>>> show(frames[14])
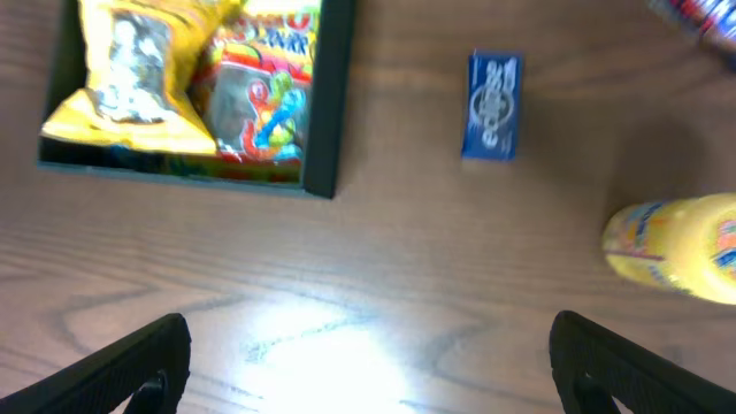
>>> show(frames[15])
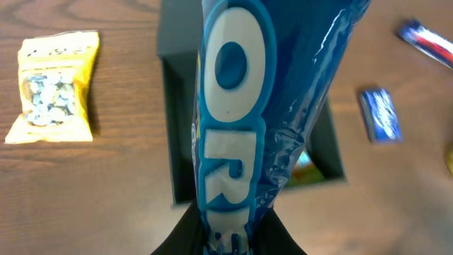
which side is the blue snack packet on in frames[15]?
right
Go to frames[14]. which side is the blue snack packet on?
right
